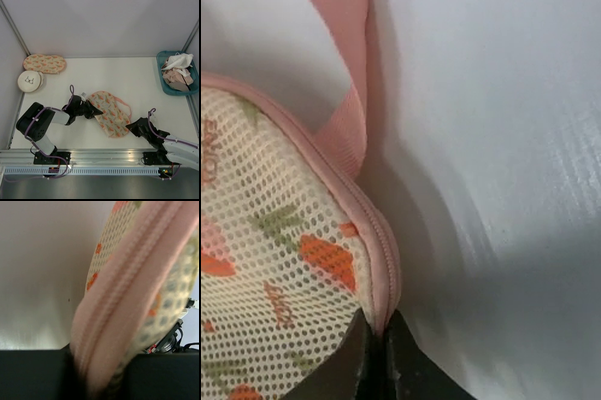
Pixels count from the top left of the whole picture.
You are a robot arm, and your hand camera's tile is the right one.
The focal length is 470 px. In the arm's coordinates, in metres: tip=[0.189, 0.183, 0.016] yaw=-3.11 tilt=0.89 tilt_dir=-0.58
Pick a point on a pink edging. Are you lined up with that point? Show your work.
Pink edging: at (379, 247)
Going straight down, the gripper lands at: (401, 309)
Gap right in the image ≈ 0.006 m (measured in the arm's xy plane; from this camera angle, the point appears left of the landing spot)
Gap up in the image ≈ 0.028 m
Image right, in the arm's axes = (cos(yaw), sin(yaw)) = (cos(-3.11), sin(-3.11)) = (-1.000, -0.032)
Image up, in the arm's axes = (-sin(yaw), cos(yaw)) = (0.032, -1.000)
Move = gap right × image right + gap up × image up = 0.006 × (-1.000, -0.032) + 0.028 × (0.032, -1.000) = (-0.005, -0.028) m
New position = tip + move = (0.189, 0.183) + (-0.005, -0.028) = (0.184, 0.155) m
Length of the move = √((-0.005)² + (-0.028)²) = 0.028 m
Lined up (within 0.02 m)? 0.028 ≥ 0.02, so no
